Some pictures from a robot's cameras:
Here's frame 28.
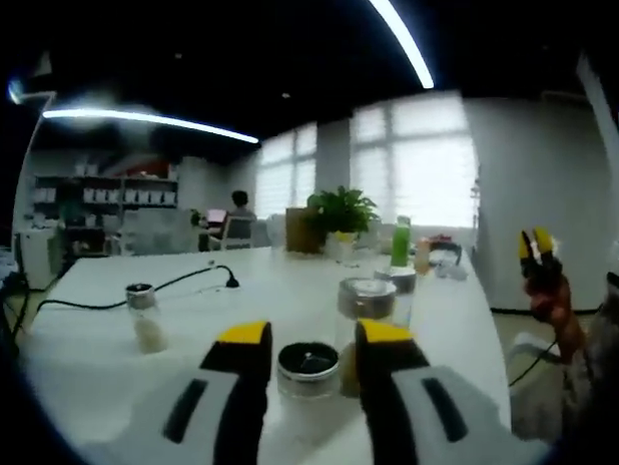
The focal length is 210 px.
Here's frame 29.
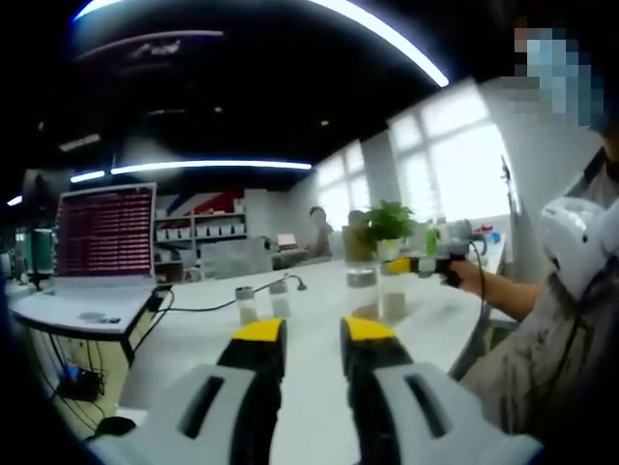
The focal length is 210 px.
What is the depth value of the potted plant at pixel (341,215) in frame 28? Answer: Around 1.03 meters
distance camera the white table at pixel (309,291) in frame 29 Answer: Around 0.71 meters
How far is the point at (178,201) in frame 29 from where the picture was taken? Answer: Around 4.39 meters
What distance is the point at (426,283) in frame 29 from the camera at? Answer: Around 0.57 meters
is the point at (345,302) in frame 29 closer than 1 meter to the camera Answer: Yep
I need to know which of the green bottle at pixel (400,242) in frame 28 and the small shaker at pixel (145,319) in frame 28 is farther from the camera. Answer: The green bottle
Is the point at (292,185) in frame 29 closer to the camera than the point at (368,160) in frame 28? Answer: Nope
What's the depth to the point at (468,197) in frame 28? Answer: Around 1.80 meters
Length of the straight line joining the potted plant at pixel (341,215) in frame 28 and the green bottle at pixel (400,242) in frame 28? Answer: Around 0.35 meters
